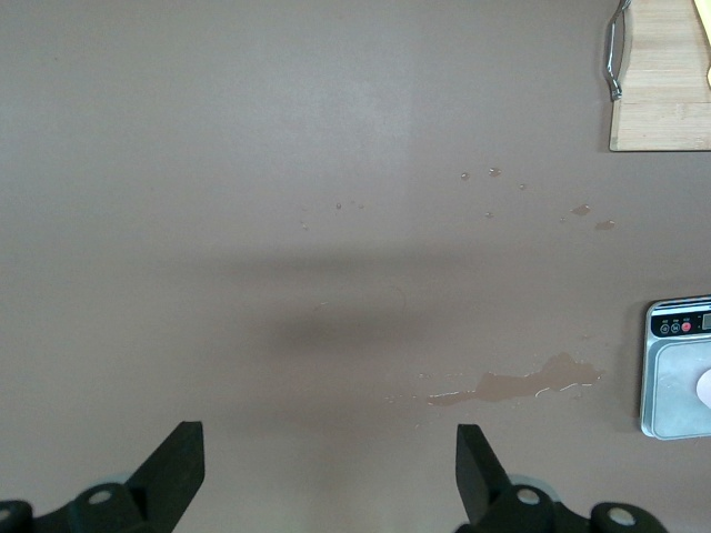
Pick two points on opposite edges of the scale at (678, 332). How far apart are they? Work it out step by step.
Physical size ≈ 19.6 cm
Edge pixels: (676, 300), (676, 438)
Apparent size = 438 - 300 = 138 px
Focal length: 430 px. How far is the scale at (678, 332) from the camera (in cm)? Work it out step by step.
Depth = focal length · physical size / apparent size = 430 · 19.6 / 138 = 61.1 cm
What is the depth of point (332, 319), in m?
0.571
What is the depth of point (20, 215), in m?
0.523
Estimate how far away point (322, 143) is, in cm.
52.0
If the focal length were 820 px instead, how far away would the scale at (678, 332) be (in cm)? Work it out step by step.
Depth = focal length · physical size / apparent size = 820 · 19.6 / 138 = 116.5 cm
